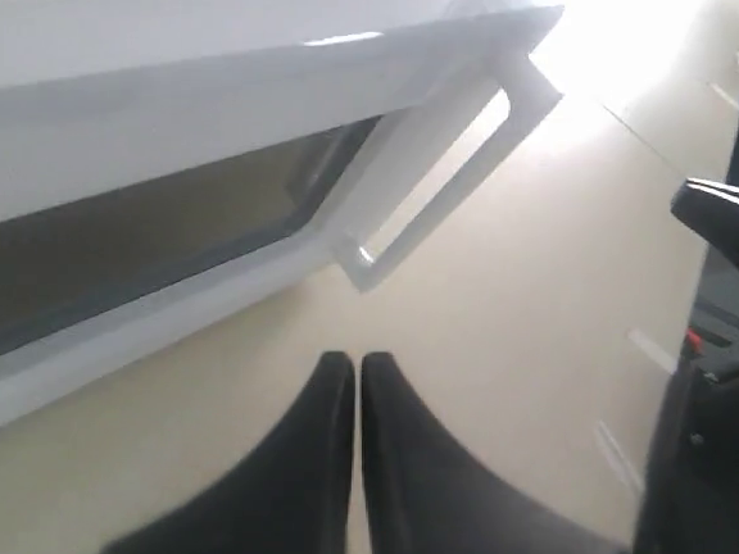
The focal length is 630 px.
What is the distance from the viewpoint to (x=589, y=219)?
2.099ft

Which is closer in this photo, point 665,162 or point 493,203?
point 493,203

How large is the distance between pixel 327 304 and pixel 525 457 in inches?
7.04

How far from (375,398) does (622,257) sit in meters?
0.594

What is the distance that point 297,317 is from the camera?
43.6 cm

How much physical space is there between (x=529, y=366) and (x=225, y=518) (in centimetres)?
46.8

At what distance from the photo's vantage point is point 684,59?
952mm

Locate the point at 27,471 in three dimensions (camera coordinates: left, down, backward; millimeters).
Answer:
(173, 98, -325)

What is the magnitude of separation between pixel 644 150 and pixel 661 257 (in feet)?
0.549

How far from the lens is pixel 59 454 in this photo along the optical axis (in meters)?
0.336

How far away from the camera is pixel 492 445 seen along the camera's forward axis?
45.4 cm

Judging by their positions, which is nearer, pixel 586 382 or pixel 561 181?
pixel 586 382

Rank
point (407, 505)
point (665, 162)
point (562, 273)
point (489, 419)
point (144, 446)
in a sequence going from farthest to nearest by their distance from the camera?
point (665, 162) → point (562, 273) → point (489, 419) → point (144, 446) → point (407, 505)

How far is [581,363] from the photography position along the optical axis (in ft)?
1.741

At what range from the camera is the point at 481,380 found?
0.479m

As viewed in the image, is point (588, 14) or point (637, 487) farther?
point (588, 14)

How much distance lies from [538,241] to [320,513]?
1.813 feet

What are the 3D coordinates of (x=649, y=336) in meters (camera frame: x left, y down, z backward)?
(-0.255, 0.054, -0.585)

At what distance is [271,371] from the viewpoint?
1.341 ft

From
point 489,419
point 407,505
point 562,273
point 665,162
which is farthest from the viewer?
point 665,162

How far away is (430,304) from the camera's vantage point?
49.5 cm

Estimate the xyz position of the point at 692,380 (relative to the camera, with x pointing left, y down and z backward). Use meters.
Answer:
(-0.283, 0.090, -0.566)

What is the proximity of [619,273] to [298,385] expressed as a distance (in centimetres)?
35.9
